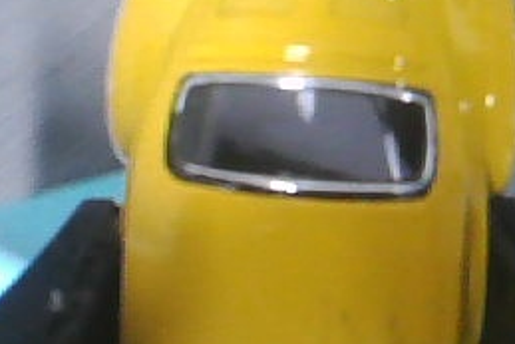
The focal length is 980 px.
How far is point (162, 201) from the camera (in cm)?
9.8
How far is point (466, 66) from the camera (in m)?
0.115
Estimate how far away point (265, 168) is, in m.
0.097
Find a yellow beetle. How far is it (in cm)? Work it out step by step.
Pixel: (319, 72)
Edges: (126, 206), (486, 210)
Apparent span = √((486 − 126)² + (210 − 206)²) = 360 px
Real span ≈ 3.9 cm
Depth = focal length × real span / apparent span = 980 × 3.9 / 360 = 10.6 cm
